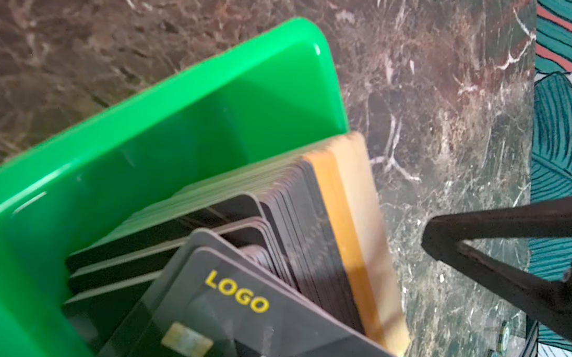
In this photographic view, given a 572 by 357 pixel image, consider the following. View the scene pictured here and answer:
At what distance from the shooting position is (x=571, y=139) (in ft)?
1.81

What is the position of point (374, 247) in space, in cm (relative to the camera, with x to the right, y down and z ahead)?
(2.8, 2.1, 11.3)

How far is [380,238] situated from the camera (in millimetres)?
116

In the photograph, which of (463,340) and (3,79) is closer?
(3,79)

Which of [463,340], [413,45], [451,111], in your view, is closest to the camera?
[413,45]

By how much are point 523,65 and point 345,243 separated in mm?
458

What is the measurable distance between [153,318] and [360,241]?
6.2 centimetres

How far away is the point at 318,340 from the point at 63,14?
99 millimetres

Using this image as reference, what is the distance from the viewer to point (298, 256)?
0.09 m

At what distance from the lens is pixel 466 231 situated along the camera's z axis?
15.1 centimetres

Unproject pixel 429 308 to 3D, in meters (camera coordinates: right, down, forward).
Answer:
(0.108, 0.094, 0.273)

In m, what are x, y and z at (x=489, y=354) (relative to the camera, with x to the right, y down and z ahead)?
(0.230, 0.189, 0.408)

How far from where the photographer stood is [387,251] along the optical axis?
120 millimetres

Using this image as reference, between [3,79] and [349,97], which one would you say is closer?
[3,79]

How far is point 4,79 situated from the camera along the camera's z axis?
3.09 inches

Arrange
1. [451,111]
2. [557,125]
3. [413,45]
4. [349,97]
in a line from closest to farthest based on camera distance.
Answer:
[349,97]
[413,45]
[451,111]
[557,125]

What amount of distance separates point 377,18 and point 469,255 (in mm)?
125

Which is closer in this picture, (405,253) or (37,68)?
(37,68)

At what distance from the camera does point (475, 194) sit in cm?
34.2

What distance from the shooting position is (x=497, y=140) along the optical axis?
38.6 centimetres

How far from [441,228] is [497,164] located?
28.3 cm

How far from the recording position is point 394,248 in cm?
22.8

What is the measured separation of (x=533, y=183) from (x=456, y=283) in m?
0.37
